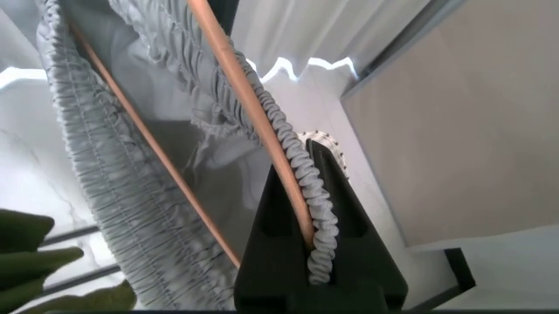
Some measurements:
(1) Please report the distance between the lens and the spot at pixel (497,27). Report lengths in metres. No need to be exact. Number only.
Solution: 0.87
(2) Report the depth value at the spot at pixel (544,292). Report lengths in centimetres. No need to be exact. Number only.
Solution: 100
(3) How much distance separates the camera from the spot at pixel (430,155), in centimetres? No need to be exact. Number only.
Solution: 113
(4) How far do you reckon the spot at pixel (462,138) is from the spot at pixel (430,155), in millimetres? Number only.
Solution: 143
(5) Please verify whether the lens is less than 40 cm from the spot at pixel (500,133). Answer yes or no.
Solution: no
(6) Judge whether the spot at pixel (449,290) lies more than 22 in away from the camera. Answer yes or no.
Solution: yes
